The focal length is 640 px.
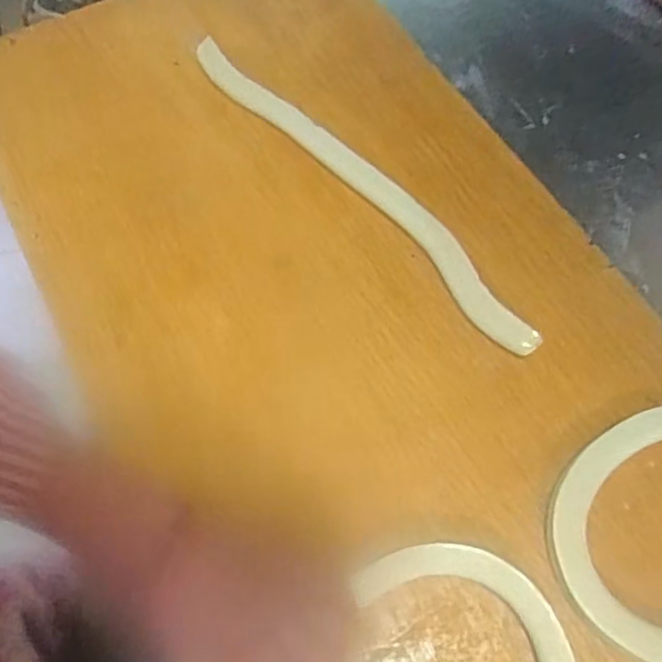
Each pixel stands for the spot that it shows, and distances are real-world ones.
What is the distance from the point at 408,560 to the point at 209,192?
14.32 inches

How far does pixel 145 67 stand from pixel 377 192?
27.6 cm

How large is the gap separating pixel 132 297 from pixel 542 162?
382mm

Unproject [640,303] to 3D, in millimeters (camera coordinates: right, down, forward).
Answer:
(249, -22, 518)

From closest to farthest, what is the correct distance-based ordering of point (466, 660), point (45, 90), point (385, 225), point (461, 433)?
point (466, 660) < point (461, 433) < point (385, 225) < point (45, 90)

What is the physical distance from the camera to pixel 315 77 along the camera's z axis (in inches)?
26.10

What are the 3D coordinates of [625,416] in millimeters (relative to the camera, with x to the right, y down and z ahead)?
(217, 63, 476)

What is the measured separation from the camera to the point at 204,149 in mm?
603

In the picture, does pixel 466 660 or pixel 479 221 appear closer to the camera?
pixel 466 660

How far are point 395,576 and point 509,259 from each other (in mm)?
277

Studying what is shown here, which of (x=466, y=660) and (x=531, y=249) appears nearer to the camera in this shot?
(x=466, y=660)

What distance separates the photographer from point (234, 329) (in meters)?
0.52

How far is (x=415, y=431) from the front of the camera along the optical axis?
0.48 m

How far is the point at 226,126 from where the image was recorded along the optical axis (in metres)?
0.61

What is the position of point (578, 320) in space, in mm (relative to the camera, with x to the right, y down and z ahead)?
(199, -8, 516)

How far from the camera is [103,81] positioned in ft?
2.06

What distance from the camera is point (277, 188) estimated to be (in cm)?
58.3

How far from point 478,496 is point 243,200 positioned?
0.33m

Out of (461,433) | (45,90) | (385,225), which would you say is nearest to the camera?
(461,433)

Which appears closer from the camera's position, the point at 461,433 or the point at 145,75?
the point at 461,433

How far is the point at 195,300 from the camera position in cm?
53.8

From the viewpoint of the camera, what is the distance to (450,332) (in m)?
0.51

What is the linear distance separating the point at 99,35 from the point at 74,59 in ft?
0.13
